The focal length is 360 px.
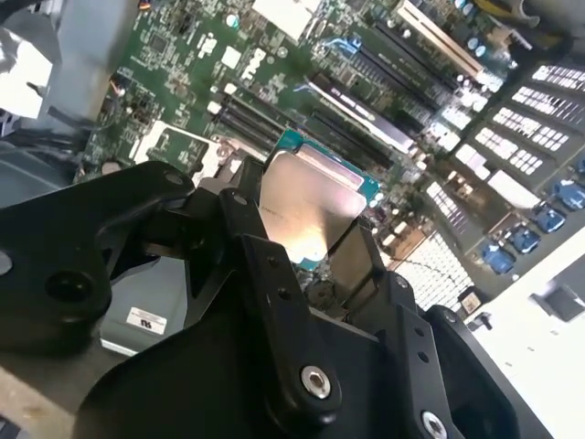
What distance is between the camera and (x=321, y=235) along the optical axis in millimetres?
151

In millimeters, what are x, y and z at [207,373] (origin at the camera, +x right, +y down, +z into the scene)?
(-15, 27, 64)

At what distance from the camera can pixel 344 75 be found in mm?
302

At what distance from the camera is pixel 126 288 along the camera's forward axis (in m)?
0.302

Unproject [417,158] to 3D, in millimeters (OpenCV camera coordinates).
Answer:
(95, -45, 272)

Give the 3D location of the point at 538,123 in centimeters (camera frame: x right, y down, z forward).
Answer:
(18.2, -7.1, 26.4)

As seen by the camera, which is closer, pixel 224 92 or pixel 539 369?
pixel 224 92

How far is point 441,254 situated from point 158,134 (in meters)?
0.260

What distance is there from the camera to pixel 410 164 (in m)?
0.345

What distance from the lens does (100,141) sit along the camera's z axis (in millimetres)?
327

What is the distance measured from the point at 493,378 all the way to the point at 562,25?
0.830ft

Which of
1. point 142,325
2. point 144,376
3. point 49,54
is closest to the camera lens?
point 144,376

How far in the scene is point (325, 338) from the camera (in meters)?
0.081

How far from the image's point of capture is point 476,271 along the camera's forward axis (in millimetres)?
272

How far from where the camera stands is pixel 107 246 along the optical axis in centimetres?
8.0

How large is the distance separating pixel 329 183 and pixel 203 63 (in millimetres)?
212

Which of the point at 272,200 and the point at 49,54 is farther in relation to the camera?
the point at 49,54

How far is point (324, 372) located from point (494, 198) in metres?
0.253

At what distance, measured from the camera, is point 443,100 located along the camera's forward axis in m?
0.314

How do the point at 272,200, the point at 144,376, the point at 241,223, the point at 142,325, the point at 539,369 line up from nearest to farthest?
the point at 144,376 < the point at 241,223 < the point at 272,200 < the point at 142,325 < the point at 539,369

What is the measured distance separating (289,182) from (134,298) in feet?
0.728

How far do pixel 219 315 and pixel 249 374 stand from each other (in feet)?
0.048

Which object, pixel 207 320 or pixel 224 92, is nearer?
pixel 207 320
